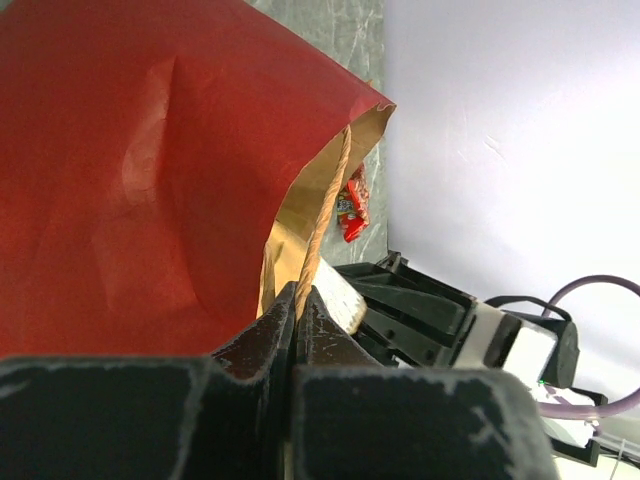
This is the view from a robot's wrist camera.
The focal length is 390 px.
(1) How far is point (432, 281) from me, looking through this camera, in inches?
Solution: 12.5 in.
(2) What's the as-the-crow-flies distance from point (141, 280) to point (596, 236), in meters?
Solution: 0.745 m.
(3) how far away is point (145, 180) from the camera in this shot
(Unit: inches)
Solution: 7.3 in.
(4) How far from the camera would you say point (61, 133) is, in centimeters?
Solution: 18.2 cm.
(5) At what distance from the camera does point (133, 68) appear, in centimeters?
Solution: 18.1 cm.
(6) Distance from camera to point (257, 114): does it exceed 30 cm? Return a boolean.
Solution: False
